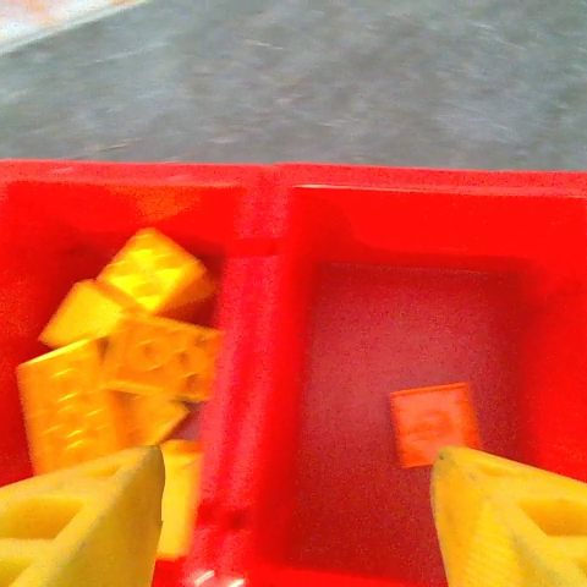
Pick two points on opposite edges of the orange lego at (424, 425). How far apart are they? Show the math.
Physical size ≈ 3.4 cm
Edge pixels: (396, 430), (474, 418)
Size in pixels = √((474 − 396)² + (430 − 418)²) = 79 px
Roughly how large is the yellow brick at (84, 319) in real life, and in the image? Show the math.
Physical size ≈ 2.9 cm
Edge pixels: (67, 344), (103, 292)
Size in pixels = √((103 − 67)² + (344 − 292)²) = 63 px
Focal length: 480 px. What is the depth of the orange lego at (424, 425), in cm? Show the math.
Depth = focal length × physical size / size in pixels = 480 × 3.4 / 79 = 20.7 cm
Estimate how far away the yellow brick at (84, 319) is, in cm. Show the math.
Depth = focal length × physical size / size in pixels = 480 × 2.9 / 63 = 22.1 cm
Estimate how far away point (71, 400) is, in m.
0.20
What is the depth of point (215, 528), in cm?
14.3
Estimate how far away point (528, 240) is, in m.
0.19
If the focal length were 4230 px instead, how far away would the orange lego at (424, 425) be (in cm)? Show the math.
Depth = focal length × physical size / size in pixels = 4230 × 3.4 / 79 = 182.1 cm
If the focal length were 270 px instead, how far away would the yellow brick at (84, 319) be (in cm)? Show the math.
Depth = focal length × physical size / size in pixels = 270 × 2.9 / 63 = 12.4 cm
